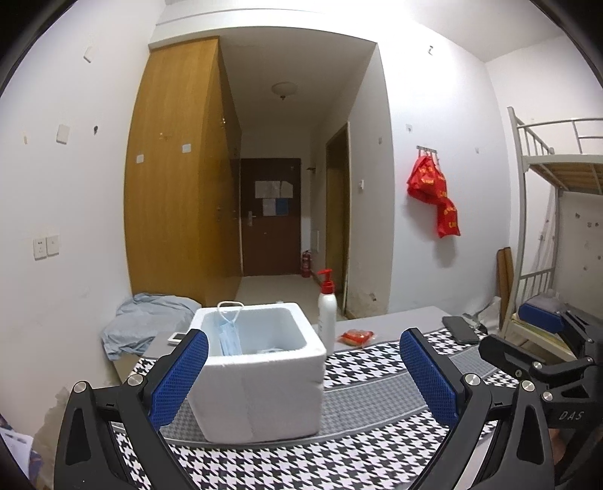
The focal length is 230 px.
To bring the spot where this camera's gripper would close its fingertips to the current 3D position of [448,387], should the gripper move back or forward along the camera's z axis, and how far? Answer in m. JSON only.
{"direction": "back", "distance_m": 0.067}

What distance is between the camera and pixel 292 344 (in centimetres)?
36.7

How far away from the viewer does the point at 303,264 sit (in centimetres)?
402.6

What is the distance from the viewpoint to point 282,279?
3861mm

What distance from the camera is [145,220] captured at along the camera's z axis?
1.281 metres

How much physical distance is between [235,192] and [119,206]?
2.126 metres

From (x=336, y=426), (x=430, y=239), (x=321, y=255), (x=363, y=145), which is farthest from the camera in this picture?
(x=321, y=255)

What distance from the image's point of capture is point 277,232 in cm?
400.2

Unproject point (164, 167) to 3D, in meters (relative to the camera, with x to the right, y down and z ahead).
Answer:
(-0.912, -0.625, 1.236)

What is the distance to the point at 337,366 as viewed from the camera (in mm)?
468

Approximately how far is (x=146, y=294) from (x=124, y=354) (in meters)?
0.553

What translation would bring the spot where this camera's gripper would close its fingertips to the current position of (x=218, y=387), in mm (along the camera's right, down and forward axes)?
(-99, 111, 99)

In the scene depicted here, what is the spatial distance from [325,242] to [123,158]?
2.558 m

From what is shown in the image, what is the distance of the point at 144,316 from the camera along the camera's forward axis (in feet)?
3.731

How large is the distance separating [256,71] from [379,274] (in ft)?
7.536

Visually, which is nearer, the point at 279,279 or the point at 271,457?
the point at 271,457

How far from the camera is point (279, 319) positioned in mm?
394

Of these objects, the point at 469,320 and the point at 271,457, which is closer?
the point at 271,457

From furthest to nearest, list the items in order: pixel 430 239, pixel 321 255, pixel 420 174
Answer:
1. pixel 321 255
2. pixel 430 239
3. pixel 420 174

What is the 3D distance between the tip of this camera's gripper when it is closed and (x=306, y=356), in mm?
142

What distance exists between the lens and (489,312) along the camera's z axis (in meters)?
1.623

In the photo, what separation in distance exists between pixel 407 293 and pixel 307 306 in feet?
4.656

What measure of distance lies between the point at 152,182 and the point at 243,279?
2695 mm

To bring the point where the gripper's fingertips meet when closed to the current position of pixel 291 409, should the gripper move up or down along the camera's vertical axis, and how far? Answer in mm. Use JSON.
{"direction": "down", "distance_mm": 159}

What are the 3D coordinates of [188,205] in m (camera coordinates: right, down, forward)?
(-0.734, -0.364, 1.322)

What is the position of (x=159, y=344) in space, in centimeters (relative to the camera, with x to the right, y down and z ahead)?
(-38.6, 22.1, 51.1)

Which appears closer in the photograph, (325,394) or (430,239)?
(325,394)
